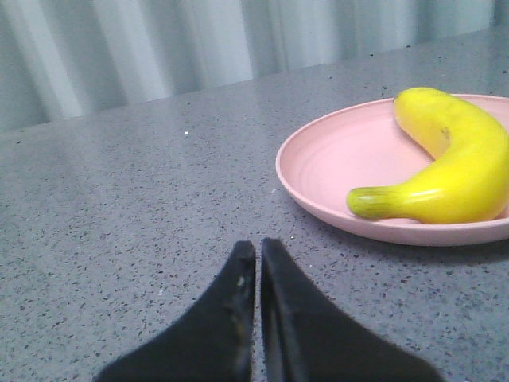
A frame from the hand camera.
the banana near (x=449, y=163) left/right from fingers ... 107 mm to the right
tool tip to the banana near (x=449, y=163) along axis ... 103 mm
